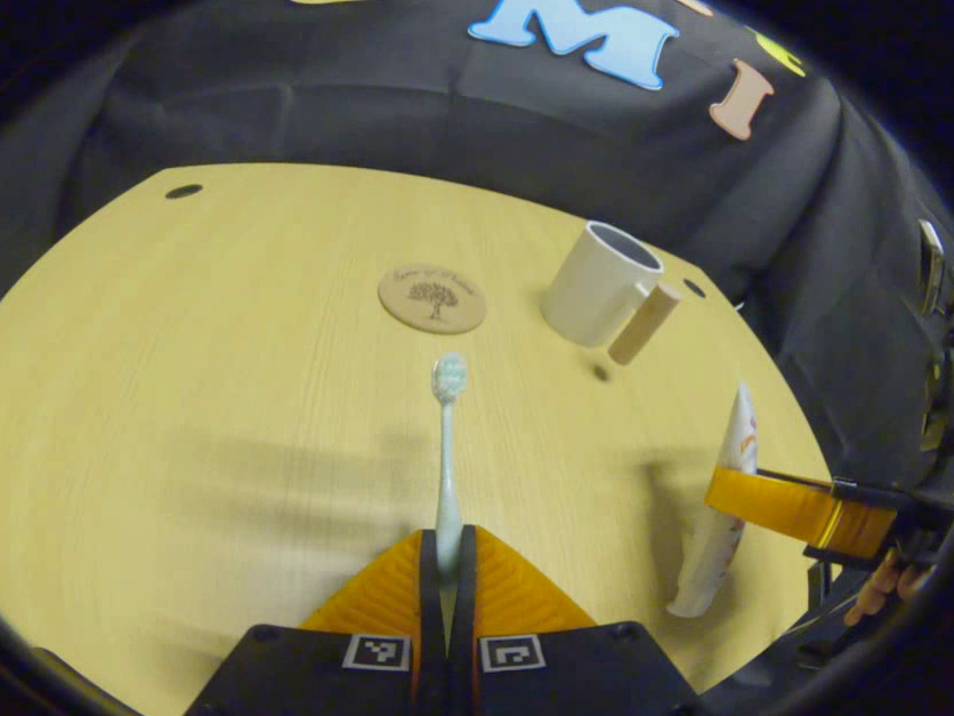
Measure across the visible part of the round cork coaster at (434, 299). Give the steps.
Physical size ~ 9.3 cm
Opposite edges: (379, 284), (485, 313)
Size in pixels = sqrt((485 - 379)**2 + (313 - 284)**2) = 110 px
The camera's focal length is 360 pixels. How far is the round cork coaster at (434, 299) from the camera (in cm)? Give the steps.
Depth = focal length * physical size / size in pixels = 360 * 9.3 / 110 = 30.4 cm
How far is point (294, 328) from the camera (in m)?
0.234
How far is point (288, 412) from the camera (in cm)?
19.2
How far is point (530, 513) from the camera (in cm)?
19.5
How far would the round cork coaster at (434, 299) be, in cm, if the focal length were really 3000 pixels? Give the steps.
Depth = focal length * physical size / size in pixels = 3000 * 9.3 / 110 = 253.6 cm
